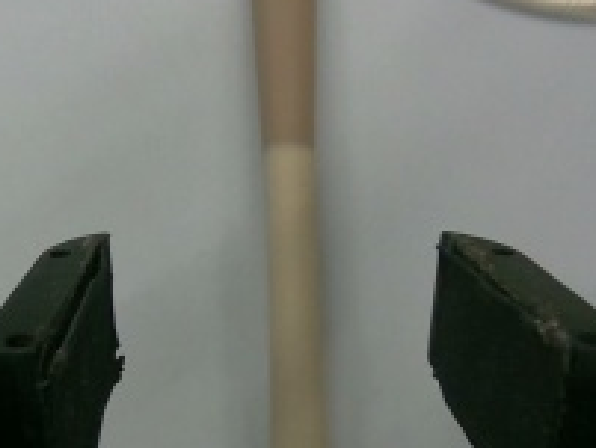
Depth of the spot at pixel (366, 407) from the viewer, in centimeters? Answer in a sentence. -> It's about 16.2 cm away.
Depth of the spot at pixel (493, 132) from the viewer, in centimeters? Answer in a sentence. -> It's about 18.4 cm away.
Depth of the spot at pixel (51, 259) from the viewer, in centimeters? Answer in a sentence. -> It's about 9.0 cm away.
